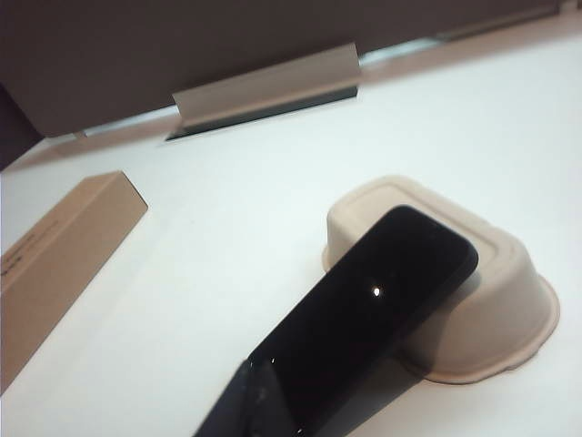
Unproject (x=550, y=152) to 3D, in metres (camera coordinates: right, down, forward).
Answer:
(0.240, -0.061, 0.392)

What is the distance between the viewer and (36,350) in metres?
0.408

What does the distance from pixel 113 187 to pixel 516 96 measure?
0.503 meters

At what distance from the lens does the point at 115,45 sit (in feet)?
2.653

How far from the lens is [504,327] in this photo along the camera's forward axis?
241 mm

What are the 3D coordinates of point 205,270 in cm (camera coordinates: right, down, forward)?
(-9.3, 5.5, 42.2)

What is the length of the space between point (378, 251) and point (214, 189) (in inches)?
13.41

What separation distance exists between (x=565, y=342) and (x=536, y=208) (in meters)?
0.130

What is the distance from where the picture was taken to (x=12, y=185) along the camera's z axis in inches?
35.03

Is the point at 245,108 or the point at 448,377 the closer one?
the point at 448,377

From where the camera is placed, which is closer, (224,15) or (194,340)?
(194,340)

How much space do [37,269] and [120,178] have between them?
0.159 m

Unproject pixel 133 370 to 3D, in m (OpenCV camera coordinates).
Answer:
(-0.135, 0.127, 0.345)

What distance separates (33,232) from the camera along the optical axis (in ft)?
1.552

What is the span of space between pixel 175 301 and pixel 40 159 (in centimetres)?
78.7

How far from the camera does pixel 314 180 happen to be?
0.492 meters

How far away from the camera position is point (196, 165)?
64.8cm

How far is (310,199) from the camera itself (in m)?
0.462

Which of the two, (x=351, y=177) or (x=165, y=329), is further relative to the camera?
(x=351, y=177)

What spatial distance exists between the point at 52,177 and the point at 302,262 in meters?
0.680

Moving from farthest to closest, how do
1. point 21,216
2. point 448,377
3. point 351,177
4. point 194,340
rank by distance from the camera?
point 21,216 > point 351,177 > point 194,340 > point 448,377

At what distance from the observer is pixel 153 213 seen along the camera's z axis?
564 mm

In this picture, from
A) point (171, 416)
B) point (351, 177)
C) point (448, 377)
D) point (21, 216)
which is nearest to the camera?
point (448, 377)
